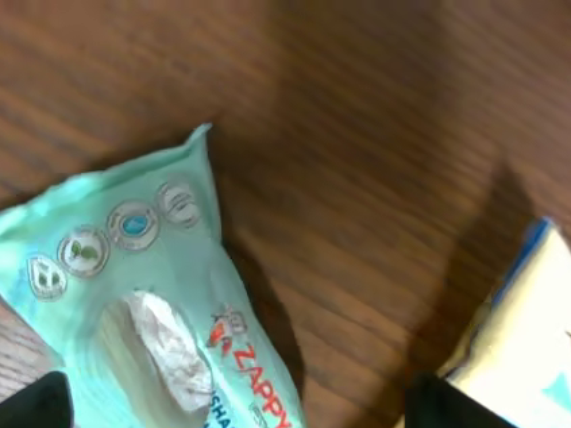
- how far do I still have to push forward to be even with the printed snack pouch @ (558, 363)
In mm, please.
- approx. 37 mm
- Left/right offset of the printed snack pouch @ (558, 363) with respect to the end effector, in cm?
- right by 10.4 cm
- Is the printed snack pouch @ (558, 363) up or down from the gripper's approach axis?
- down
